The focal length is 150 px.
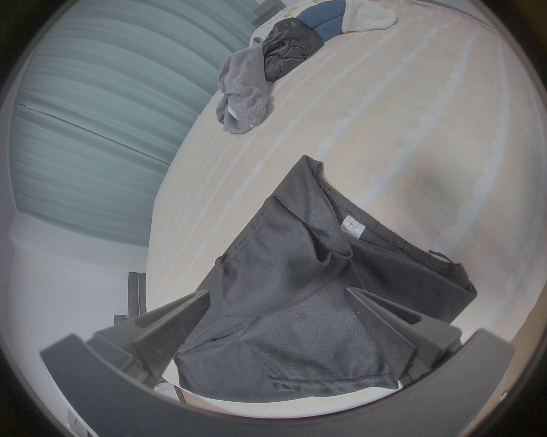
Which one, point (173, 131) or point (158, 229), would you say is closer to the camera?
point (158, 229)

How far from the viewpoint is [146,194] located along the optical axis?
1.37 meters

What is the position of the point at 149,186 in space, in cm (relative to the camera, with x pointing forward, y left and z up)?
(133.2, 138.3, 35.8)

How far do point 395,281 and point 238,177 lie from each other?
260 mm

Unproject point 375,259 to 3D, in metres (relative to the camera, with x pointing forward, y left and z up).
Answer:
(0.097, -0.078, -0.031)

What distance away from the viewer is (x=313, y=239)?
0.13 m

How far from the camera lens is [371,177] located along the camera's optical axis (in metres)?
0.12

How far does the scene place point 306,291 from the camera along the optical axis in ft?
0.40

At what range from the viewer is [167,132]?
3.457 feet

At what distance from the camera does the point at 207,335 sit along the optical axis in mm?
201

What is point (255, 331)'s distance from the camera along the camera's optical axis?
14.3 centimetres

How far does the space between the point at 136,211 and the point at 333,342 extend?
7.375 ft

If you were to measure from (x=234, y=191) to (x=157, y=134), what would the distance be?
1444mm

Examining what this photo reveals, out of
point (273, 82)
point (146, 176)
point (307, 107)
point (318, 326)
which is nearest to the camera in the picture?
point (318, 326)

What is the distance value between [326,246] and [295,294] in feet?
0.17

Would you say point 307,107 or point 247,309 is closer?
point 247,309

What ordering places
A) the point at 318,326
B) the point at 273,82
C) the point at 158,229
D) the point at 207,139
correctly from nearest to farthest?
the point at 318,326, the point at 273,82, the point at 207,139, the point at 158,229

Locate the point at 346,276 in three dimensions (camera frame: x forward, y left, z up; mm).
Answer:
(105, -59, -46)

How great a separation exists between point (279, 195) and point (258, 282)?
10.2 cm

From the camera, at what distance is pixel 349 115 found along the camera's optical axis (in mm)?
143

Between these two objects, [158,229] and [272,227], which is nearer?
[272,227]

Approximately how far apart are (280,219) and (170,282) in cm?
46.1

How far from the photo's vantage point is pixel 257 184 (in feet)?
0.71
